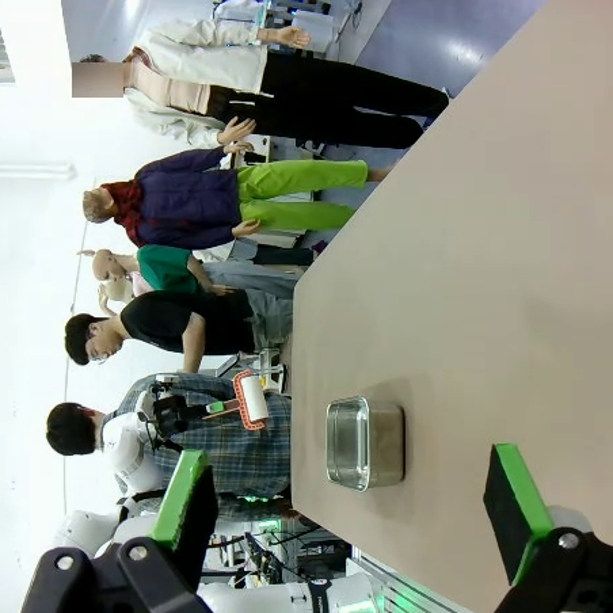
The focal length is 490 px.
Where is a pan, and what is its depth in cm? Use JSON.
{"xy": [365, 442], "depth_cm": 62.6}
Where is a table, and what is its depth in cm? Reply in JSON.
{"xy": [572, 271], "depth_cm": 37.4}
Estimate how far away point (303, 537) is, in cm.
200.8
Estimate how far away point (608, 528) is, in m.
0.310
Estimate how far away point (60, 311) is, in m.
4.419
